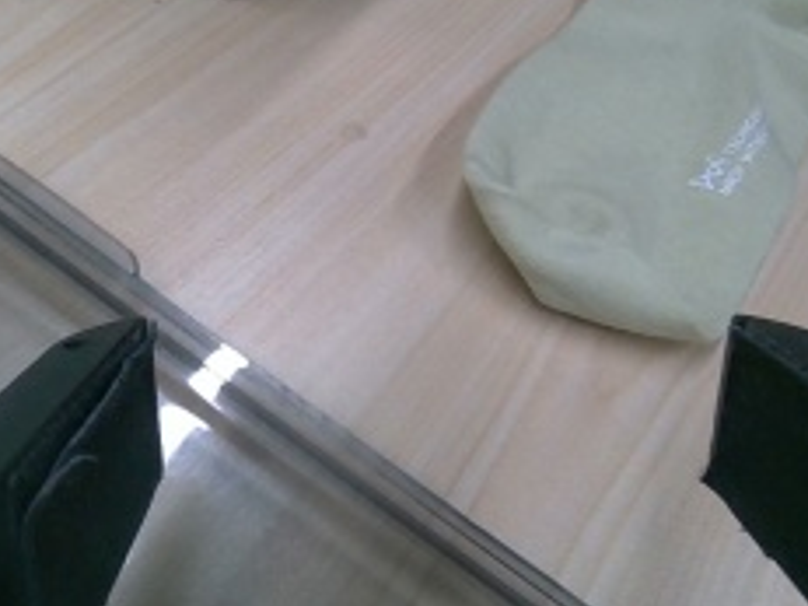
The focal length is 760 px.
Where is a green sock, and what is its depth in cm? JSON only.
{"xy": [676, 155], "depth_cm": 19.8}
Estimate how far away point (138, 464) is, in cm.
9.0
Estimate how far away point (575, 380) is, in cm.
15.7
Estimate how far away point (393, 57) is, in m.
0.196
